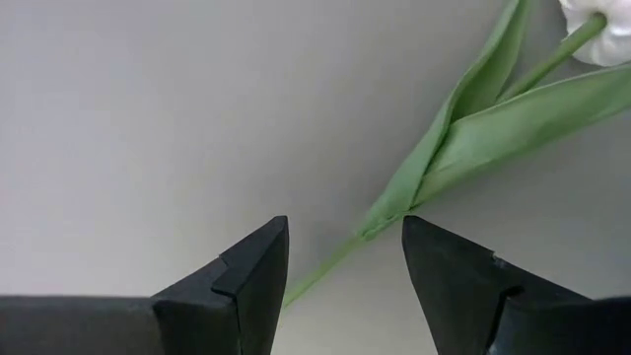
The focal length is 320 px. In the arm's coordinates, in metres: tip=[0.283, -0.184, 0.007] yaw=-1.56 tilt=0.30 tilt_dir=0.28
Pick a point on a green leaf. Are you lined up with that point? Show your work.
Green leaf: pixel (496, 134)
Where the gripper would land: (347, 229)
Offset right in the picture ≈ 0.042 m
Offset up in the picture ≈ 0.034 m
Picture right, in the arm's axes = (cos(yaw), sin(yaw)) = (cos(-1.56), sin(-1.56)) = (0.011, -1.000)
Picture up, in the arm's axes = (-sin(yaw), cos(yaw)) = (1.000, 0.011)
Move = offset right × picture right + offset up × picture up = 0.042 × (0.011, -1.000) + 0.034 × (1.000, 0.011) = (0.034, -0.042) m
New position = tip + move = (0.283, -0.184) + (0.034, -0.042) = (0.317, -0.226) m
Distance to move = √(0.034² + (-0.042)²) = 0.054 m
Lined up (within 0.02 m)? 0.054 ≥ 0.02, so no
